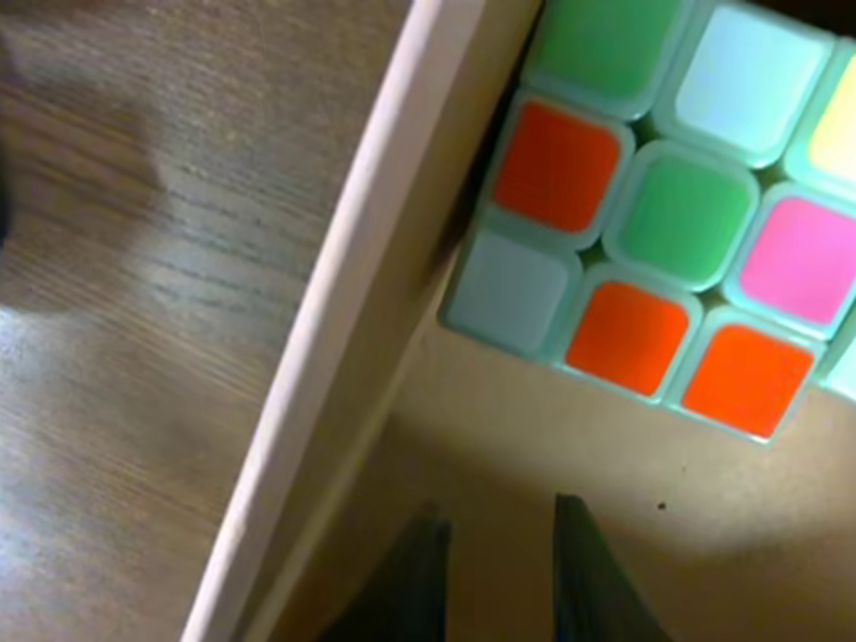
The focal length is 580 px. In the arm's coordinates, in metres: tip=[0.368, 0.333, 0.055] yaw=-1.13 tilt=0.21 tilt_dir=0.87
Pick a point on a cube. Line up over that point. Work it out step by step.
Cube: pixel (689, 195)
Going straight down, the gripper lands at: (504, 398)
Gap right in the image ≈ 0.029 m
Gap up in the image ≈ 0.054 m
Image right, in the arm's axes = (cos(yaw), sin(yaw)) = (cos(-1.13), sin(-1.13)) = (0.427, -0.904)
Image up, in the arm's axes = (-sin(yaw), cos(yaw)) = (0.904, 0.427)
Move = gap right · image right + gap up · image up = 0.029 · (0.427, -0.904) + 0.054 · (0.904, 0.427) = (0.061, -0.003) m
Goal = tip + move = (0.368, 0.333) + (0.061, -0.003) = (0.429, 0.330) m
Distance to move = √(0.061² + (-0.003)²) = 0.061 m
Already lined up (within 0.02 m)? 0.061 ≥ 0.02, so no
